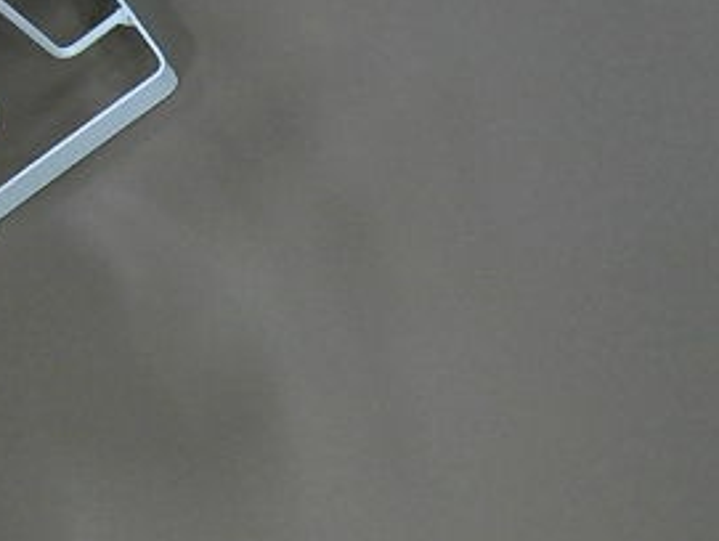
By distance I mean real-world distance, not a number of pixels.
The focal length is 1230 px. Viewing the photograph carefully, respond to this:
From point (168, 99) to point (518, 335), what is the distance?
14.5cm

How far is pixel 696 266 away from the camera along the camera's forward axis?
38.7 centimetres

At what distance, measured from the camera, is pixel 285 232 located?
41.1 centimetres

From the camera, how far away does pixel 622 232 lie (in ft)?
1.292

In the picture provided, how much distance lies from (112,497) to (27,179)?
11.0 centimetres

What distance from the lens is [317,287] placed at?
0.404 m

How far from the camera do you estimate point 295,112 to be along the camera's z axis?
42.1cm

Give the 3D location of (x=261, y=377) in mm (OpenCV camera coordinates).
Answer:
(-32, 35, 398)

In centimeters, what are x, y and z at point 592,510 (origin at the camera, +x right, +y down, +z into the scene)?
(7.1, 7.3, 37.1)

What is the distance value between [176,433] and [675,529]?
0.160 m

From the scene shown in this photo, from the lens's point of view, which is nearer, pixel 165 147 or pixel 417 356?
pixel 417 356

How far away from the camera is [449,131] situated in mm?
412

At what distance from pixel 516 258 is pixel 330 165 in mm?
69

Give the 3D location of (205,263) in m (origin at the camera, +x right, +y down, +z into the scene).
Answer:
(-0.051, -0.002, 0.412)

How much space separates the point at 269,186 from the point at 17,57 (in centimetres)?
10.3

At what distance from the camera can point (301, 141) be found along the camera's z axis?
1.372 feet

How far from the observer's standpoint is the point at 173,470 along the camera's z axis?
0.394 m

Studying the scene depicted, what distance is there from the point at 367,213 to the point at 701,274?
10.9cm

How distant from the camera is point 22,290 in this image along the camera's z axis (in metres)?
0.419
